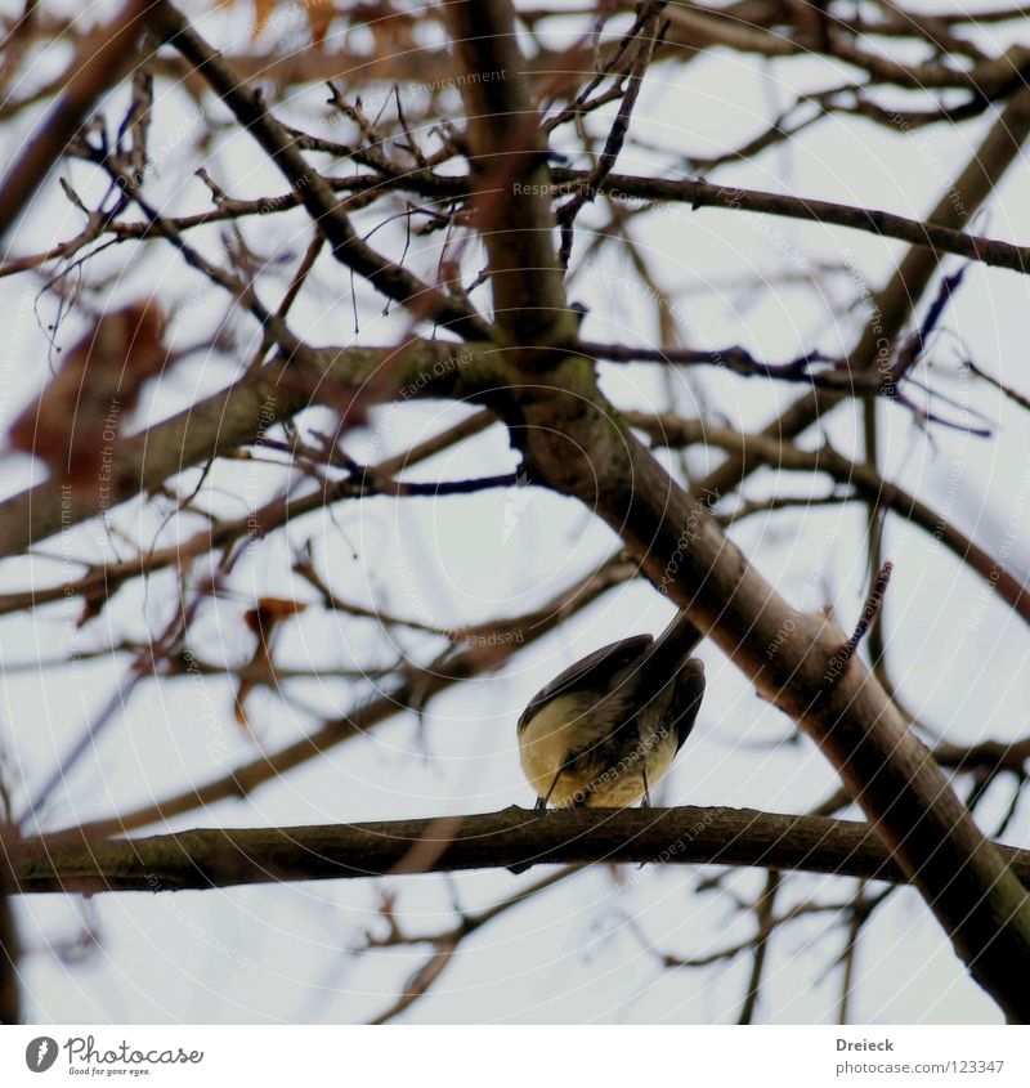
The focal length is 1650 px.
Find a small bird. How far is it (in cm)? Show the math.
Position in the image: (613, 720)
Edges: (536, 805), (698, 637)
Apparent size = sqrt((698 - 536)^2 + (805 - 637)^2) = 233 px
True size: about 8.0 cm
Distance = focal length * true size / apparent size = 1650 * 8.0 / 233 = 56.7 cm
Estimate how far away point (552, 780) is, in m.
0.576
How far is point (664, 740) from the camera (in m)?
0.571
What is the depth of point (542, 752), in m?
0.576
